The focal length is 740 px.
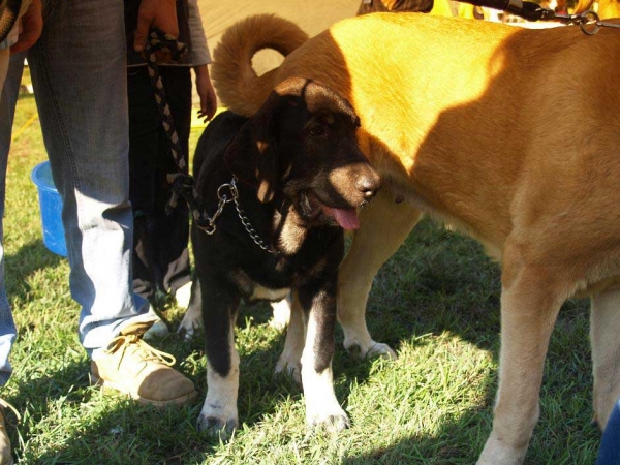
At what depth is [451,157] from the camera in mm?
2508

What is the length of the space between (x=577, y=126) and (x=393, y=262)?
6.72 feet

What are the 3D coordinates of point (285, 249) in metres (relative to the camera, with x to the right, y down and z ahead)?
(-0.08, 0.06, 2.54)

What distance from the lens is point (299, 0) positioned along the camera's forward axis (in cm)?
819

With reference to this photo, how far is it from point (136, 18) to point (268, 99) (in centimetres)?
92

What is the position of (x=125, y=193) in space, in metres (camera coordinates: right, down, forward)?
(-0.68, -0.14, 2.72)

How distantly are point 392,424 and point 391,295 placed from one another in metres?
1.31

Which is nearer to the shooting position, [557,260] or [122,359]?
[557,260]

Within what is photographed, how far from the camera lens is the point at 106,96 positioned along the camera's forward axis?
2.55m

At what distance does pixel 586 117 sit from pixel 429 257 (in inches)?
78.8

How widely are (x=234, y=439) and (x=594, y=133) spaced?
1497 mm

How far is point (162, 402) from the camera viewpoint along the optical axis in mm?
2666

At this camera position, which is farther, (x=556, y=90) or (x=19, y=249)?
(x=19, y=249)

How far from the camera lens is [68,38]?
242 centimetres

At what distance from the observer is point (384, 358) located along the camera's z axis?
119 inches

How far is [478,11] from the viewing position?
5070mm

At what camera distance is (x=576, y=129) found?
2201 millimetres

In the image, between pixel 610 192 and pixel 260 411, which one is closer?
pixel 610 192

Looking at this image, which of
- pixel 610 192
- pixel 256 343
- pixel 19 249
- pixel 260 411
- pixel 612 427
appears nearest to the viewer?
pixel 612 427

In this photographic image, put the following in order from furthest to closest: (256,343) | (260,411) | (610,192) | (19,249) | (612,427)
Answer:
(19,249)
(256,343)
(260,411)
(610,192)
(612,427)

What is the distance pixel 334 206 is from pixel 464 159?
0.48 meters

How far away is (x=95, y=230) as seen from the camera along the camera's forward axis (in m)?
2.70

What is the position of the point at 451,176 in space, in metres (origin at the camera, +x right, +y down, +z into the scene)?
(0.48, -0.19, 2.53)
